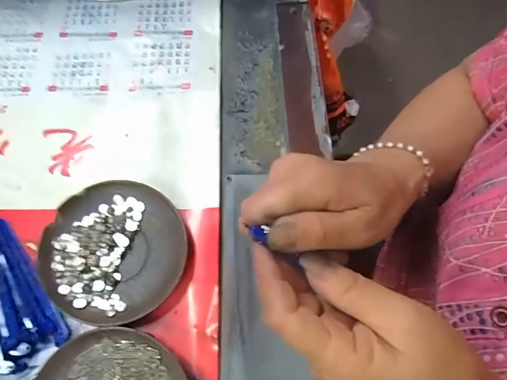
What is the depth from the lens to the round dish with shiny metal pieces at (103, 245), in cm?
29.8
